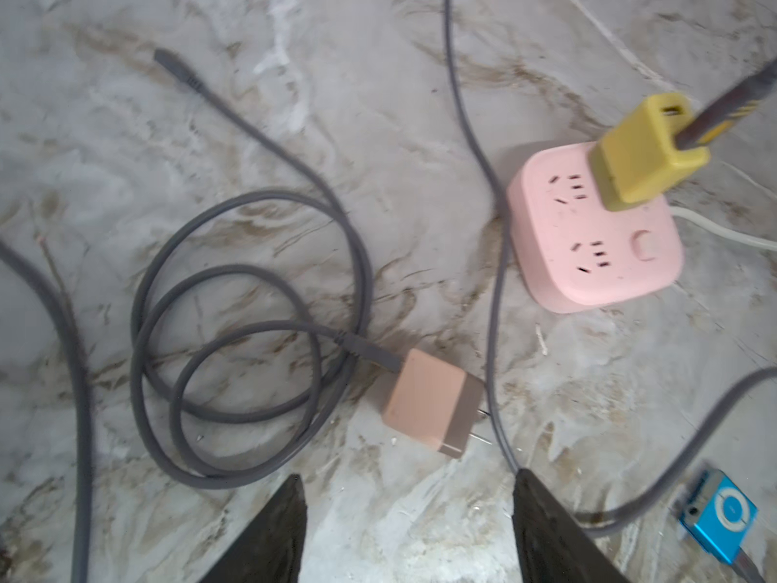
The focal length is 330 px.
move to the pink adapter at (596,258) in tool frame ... 112 millimeters to the right; 23 millimeters up; 122 millimeters forward
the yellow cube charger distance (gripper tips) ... 189 millimeters
